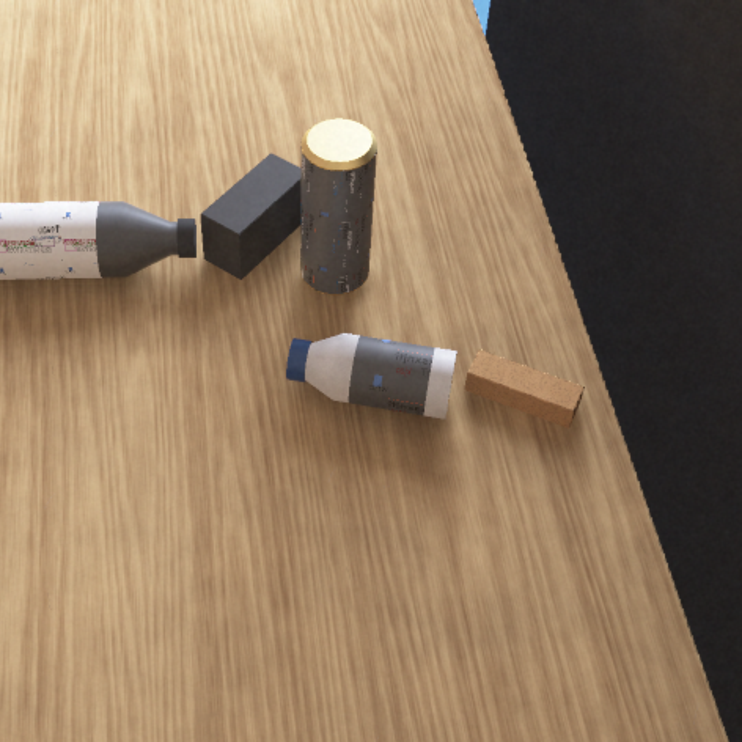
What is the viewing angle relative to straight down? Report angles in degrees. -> 39 deg.
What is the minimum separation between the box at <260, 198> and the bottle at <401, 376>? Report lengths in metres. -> 0.09 m.
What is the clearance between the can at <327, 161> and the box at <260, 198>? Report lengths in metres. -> 0.03 m.
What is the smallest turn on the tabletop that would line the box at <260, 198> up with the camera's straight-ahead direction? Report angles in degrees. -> 32 deg.
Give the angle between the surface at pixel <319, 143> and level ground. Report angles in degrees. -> 0 deg.
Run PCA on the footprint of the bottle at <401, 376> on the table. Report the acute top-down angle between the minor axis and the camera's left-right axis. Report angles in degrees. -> 83 deg.
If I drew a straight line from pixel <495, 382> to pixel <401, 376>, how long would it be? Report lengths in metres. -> 0.07 m.
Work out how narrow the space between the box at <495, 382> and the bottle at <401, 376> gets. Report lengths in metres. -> 0.01 m.
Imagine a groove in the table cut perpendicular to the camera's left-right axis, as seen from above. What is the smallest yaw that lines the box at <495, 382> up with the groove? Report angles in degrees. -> 69 deg.
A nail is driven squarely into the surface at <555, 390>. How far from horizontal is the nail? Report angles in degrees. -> 90 deg.
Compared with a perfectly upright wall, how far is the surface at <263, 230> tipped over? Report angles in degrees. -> 0 deg.
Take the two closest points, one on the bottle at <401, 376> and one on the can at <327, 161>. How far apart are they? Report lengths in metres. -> 0.06 m.
